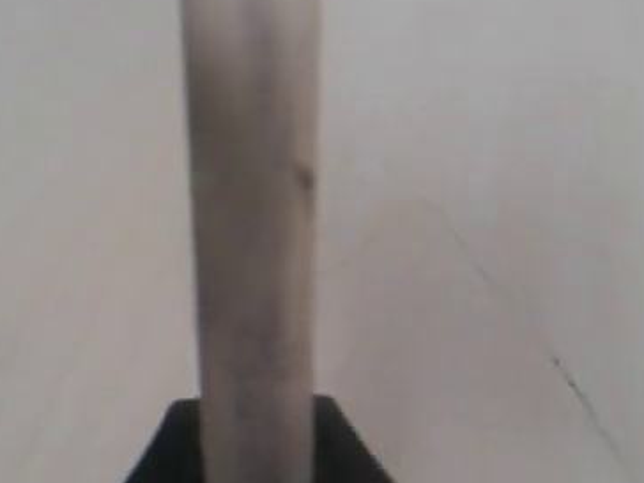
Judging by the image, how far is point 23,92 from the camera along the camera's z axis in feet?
1.23

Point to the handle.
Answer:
[253,222]

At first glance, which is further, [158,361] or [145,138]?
[145,138]

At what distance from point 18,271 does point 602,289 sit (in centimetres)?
20.9

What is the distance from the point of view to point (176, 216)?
0.33 meters

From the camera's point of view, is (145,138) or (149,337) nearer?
(149,337)

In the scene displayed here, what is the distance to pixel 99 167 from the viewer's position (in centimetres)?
34.5

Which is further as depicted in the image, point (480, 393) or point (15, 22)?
point (15, 22)

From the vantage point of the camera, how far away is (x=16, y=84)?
381 mm

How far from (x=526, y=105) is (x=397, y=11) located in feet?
0.33

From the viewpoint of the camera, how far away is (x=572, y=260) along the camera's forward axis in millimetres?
340

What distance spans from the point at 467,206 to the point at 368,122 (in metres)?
0.07

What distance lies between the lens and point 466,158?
38.1 centimetres

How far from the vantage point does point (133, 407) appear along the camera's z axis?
0.26 metres

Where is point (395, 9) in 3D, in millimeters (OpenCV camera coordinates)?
(40, -126, 478)

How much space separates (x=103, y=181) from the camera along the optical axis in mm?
338

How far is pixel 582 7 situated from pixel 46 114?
30.6 cm

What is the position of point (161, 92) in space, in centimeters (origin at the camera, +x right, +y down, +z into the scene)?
(-7.3, -6.8, 39.1)
